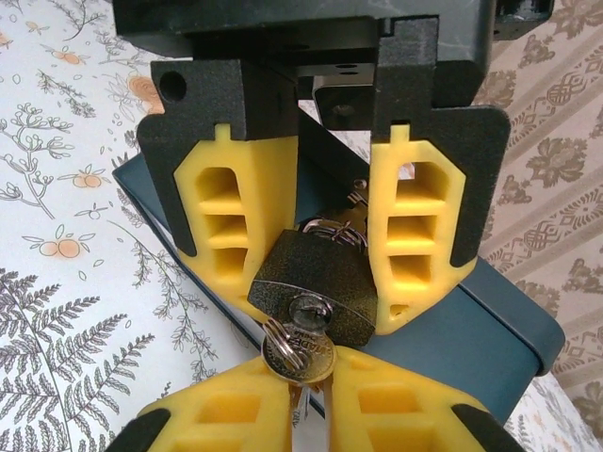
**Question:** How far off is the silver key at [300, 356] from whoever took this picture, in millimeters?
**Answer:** 80mm

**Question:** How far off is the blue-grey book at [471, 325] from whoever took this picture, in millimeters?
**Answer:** 124mm

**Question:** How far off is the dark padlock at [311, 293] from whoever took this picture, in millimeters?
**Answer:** 86mm

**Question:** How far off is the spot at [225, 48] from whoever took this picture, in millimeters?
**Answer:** 76mm

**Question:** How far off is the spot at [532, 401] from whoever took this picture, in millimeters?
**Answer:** 395mm

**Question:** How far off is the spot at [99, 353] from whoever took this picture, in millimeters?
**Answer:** 193mm

